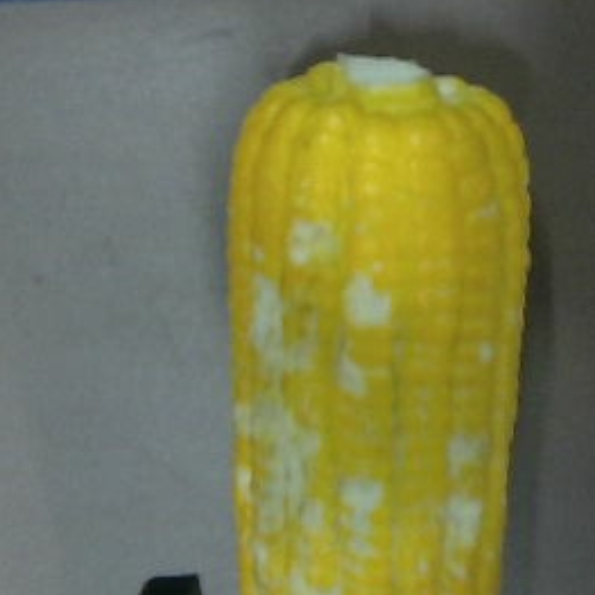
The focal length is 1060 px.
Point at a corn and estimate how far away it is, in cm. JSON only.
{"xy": [378, 177], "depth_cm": 15.4}
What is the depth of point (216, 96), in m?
0.191
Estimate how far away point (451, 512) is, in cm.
17.3
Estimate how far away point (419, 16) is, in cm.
18.8
